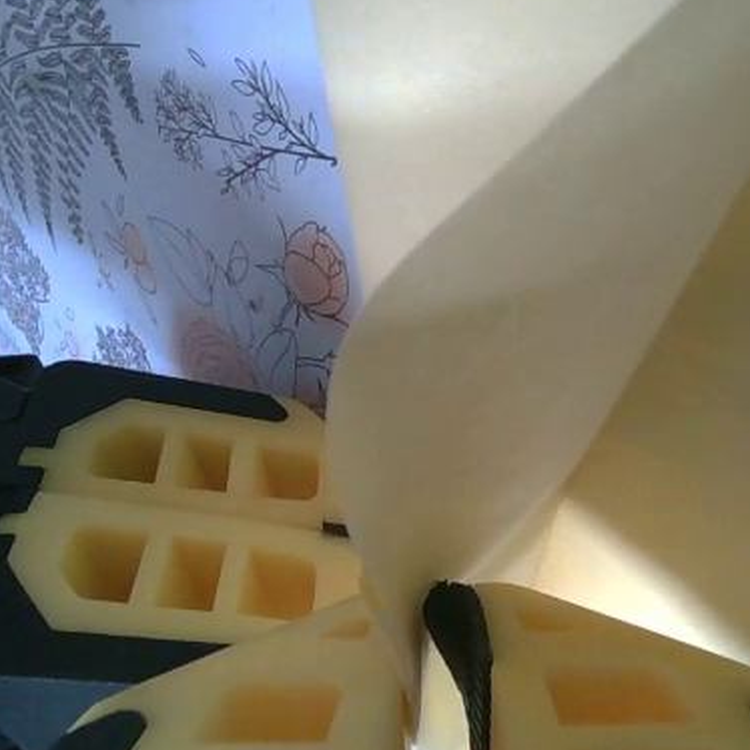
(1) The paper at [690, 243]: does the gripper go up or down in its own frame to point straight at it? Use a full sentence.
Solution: In the gripper's own frame, pointing straight at the paper at [690, 243] requires the gripper to move up.
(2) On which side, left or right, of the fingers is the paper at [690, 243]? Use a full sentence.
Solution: The side of the gripper that the paper at [690, 243] is on is the right.
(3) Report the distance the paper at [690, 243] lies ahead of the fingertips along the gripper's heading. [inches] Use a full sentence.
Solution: Only counting the approach direction, the paper at [690, 243] is forward of the fingertip plane by 0.2in.
